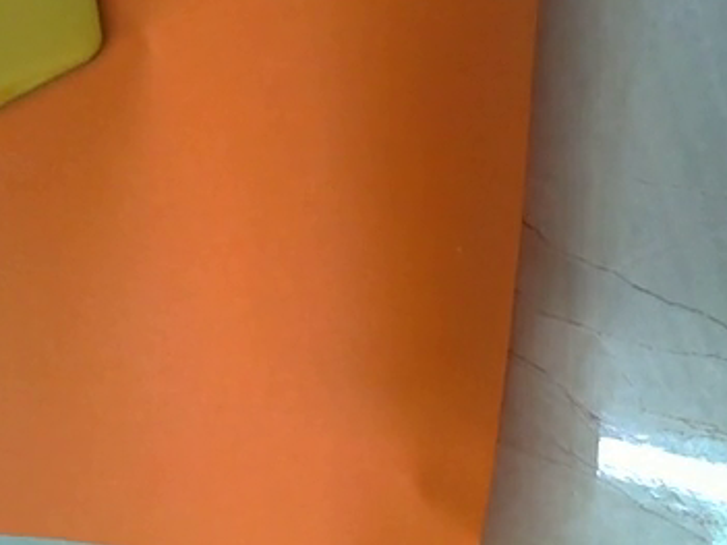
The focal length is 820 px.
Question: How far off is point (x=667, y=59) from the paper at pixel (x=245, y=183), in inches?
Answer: That's roughly 2.7 in.

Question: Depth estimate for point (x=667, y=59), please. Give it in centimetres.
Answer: Around 12.3 cm.

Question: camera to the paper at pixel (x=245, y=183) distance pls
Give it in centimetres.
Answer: About 12.9 cm.

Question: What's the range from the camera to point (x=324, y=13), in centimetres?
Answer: Roughly 12.0 cm from the viewpoint.

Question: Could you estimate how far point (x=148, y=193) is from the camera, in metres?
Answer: Somewhere near 0.131 m.

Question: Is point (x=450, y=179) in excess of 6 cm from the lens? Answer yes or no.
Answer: Yes.

